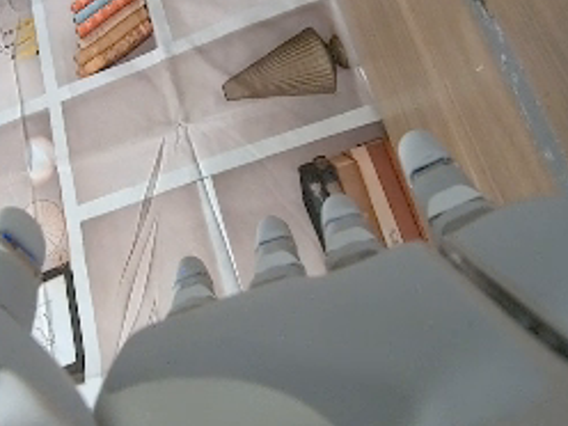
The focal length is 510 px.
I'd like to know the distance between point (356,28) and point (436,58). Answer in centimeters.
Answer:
approx. 19cm
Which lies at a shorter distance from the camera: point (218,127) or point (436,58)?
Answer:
point (436,58)
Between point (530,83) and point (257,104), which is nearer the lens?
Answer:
point (530,83)
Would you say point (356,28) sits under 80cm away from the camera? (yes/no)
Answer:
yes
